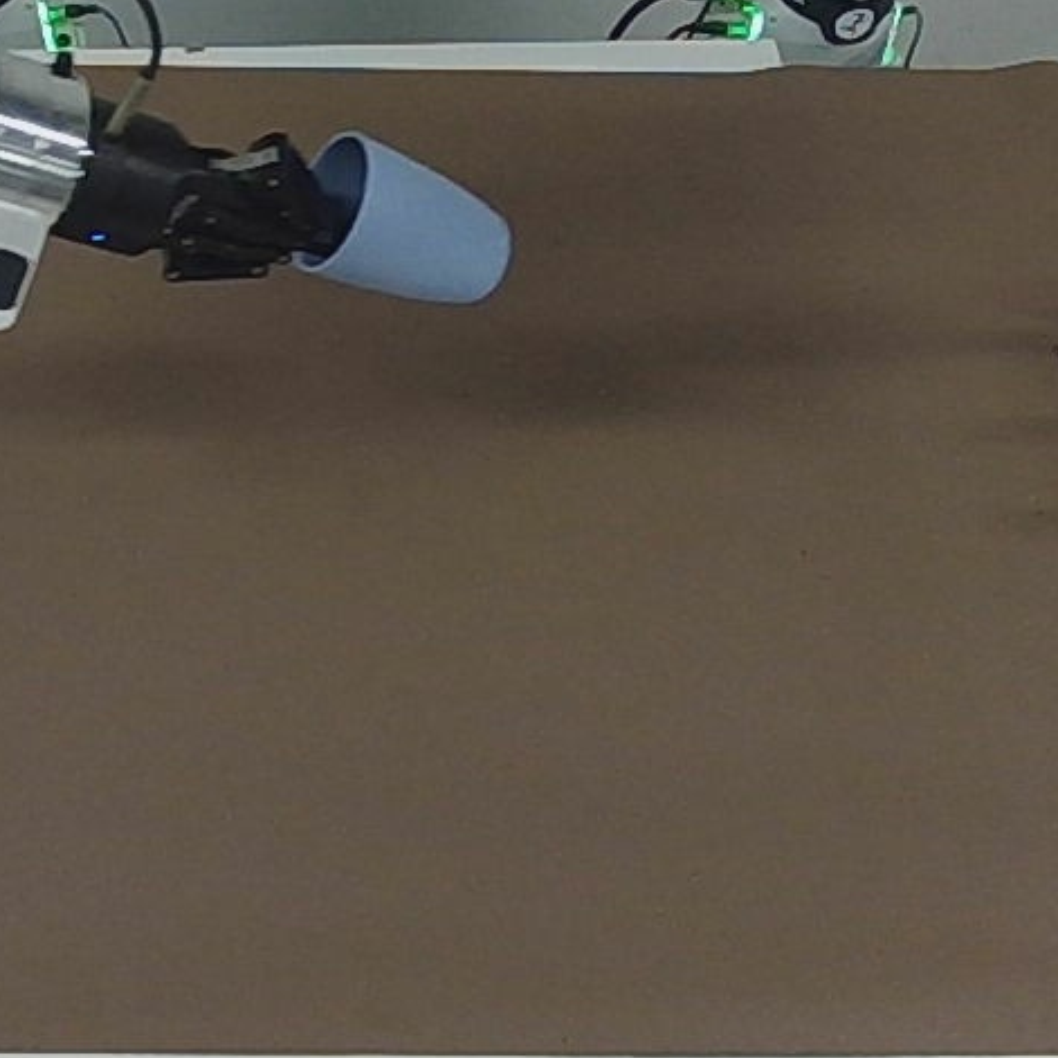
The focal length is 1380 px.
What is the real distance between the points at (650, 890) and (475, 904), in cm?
10.7
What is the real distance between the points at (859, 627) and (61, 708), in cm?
53.6
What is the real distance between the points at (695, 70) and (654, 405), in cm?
36.5
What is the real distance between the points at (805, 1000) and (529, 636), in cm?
26.8
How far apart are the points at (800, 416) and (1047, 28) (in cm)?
132.8
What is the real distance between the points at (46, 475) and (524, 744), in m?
0.386
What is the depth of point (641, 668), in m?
0.920
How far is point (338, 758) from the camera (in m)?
0.880
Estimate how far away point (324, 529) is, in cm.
97.4
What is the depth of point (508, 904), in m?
0.831
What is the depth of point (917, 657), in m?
0.925
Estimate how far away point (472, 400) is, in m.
1.041
